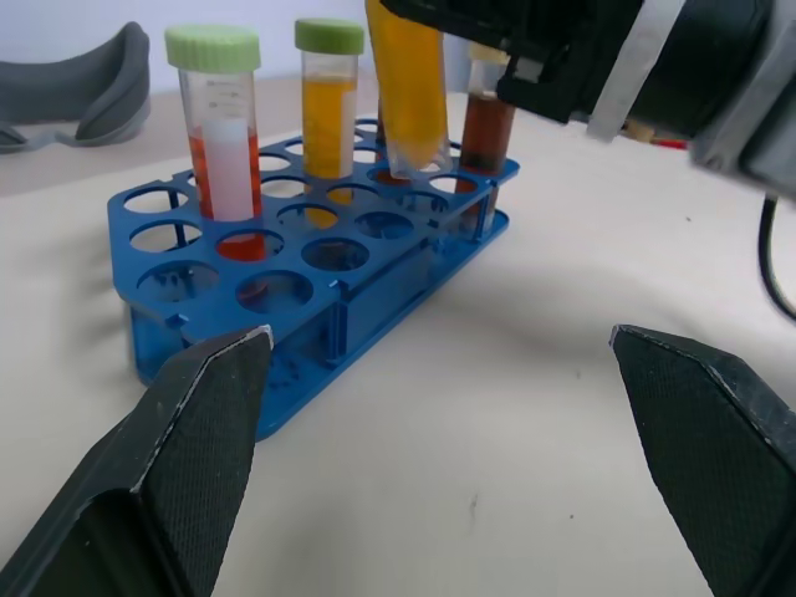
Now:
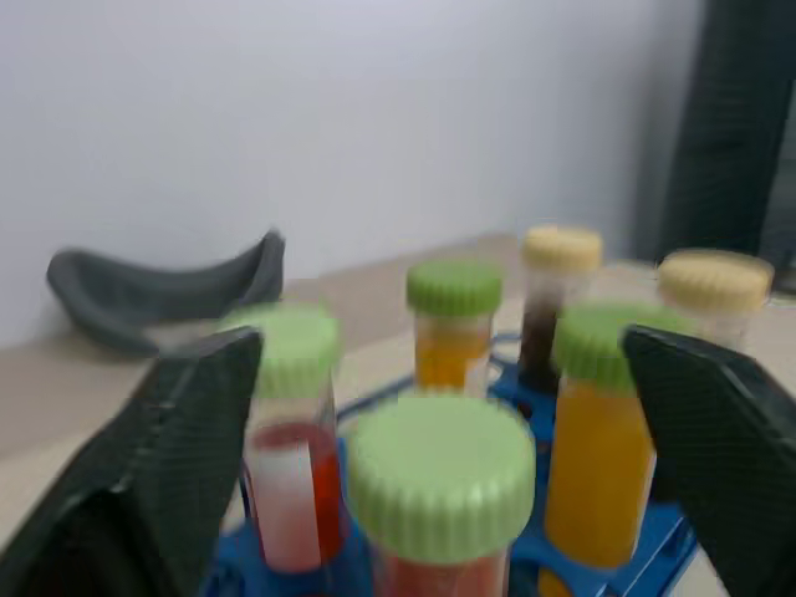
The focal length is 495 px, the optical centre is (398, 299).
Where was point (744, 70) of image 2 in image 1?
out of view
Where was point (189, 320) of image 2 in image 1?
[48, 119]
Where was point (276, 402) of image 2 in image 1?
[222, 76]
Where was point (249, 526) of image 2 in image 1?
[192, 199]
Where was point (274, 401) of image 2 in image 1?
[221, 75]
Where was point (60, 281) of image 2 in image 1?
out of view
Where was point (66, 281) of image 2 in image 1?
out of view
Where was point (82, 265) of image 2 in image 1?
out of view
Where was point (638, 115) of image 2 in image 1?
out of view
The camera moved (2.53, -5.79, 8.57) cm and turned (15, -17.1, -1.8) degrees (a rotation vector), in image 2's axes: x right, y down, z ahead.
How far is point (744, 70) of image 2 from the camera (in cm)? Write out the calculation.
Same point in image 1: out of view, so can't triangulate
Estimated depth: about 89.0 cm
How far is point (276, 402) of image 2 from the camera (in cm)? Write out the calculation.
Same point in image 1: (222, 76)
Lens distortion: small
With the camera's turn undone = (222, 76) rotated by (-15, 17.1, 1.8) degrees = (388, 224)
Parallax in y = 224 - 402 = -178 px
Pixels from centre = 224 - 299 = -75 px
Depth = (focal length * move down - pixels from centre * move ahead) / parallax = (495 * (-5.79) - (-75) * 8.57) / (-178) = (-2866.05 - (-642.75)) / (-178) = -2223.3 / (-178) = 12.5 cm
